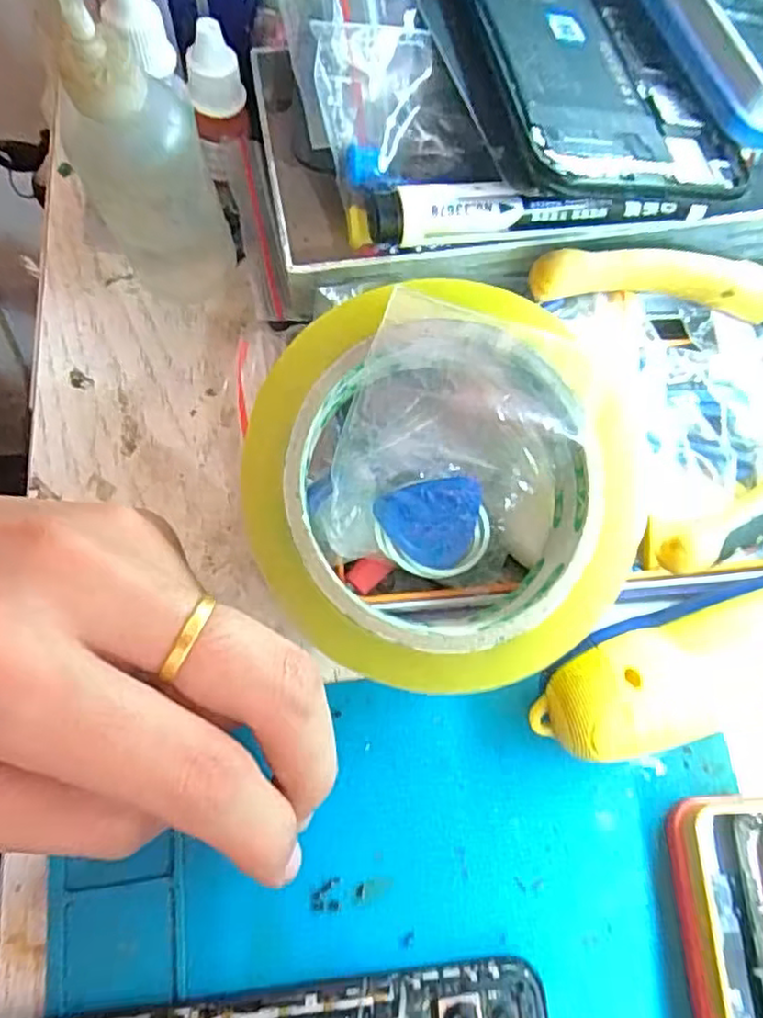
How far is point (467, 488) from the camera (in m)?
0.16
